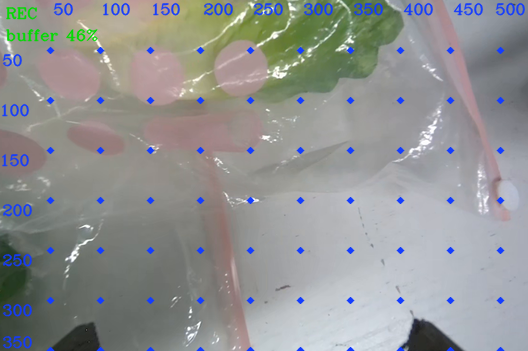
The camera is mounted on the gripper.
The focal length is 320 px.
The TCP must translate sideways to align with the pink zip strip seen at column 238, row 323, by 1 centimeter left.
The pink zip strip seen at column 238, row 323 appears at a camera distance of 20 centimeters.
